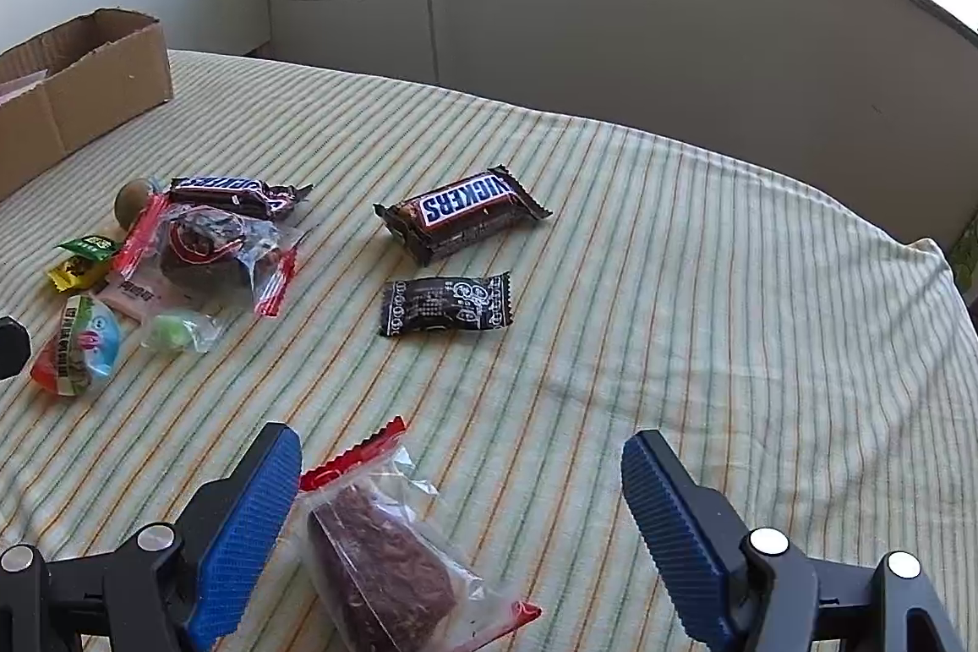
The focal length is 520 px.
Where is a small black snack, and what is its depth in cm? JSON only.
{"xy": [437, 300], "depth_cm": 20.2}
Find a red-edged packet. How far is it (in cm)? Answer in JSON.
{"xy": [409, 609], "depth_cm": 10.5}
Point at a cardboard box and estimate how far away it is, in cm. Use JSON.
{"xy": [104, 59], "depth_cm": 26.1}
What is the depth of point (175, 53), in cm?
39.4
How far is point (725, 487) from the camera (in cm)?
15.5
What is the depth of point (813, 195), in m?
0.29
